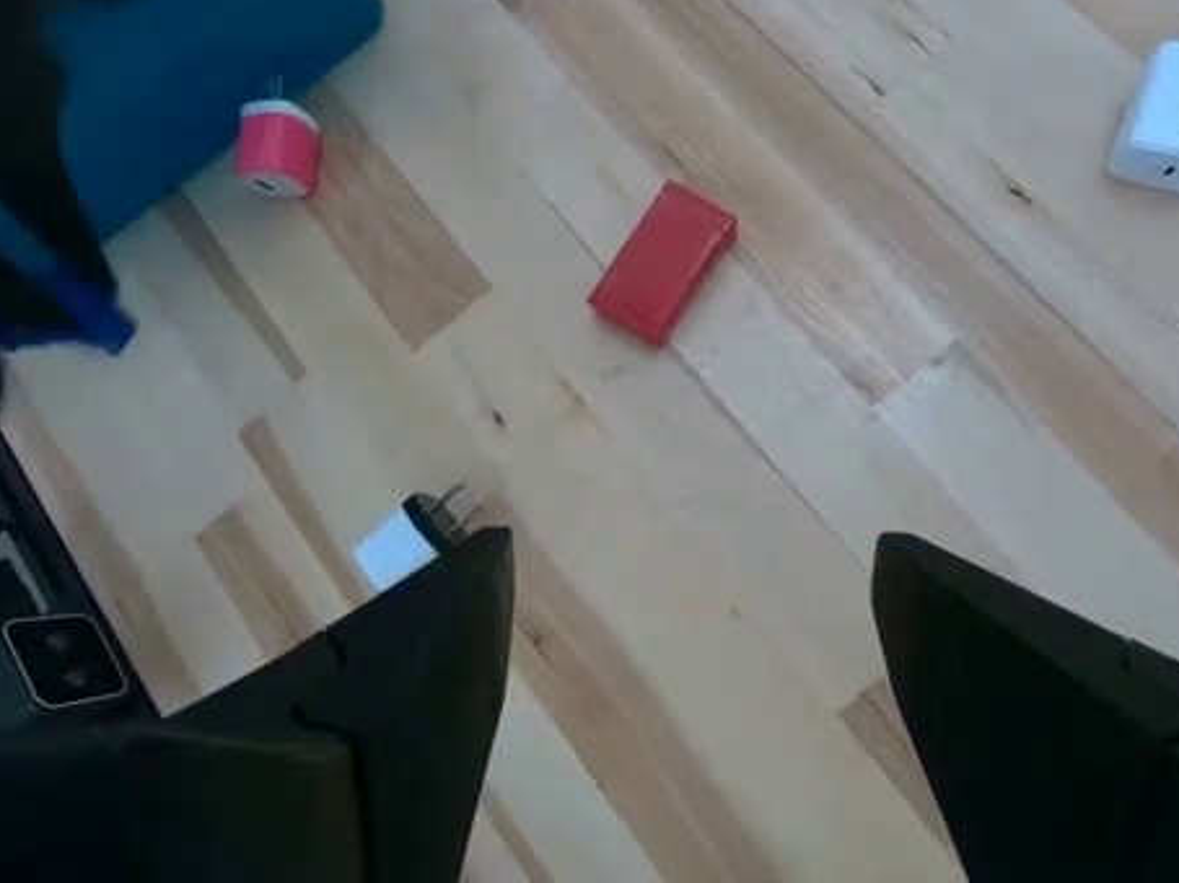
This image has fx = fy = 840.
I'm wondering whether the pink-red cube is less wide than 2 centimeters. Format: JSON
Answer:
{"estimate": false}
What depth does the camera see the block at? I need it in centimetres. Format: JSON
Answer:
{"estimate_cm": 34.5}
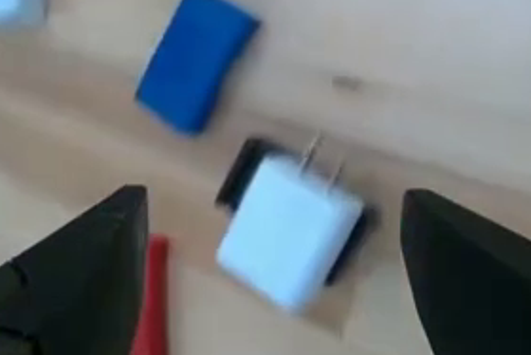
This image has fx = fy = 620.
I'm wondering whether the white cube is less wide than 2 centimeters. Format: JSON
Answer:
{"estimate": false}
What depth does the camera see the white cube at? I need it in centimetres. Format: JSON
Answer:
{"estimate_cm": 22.7}
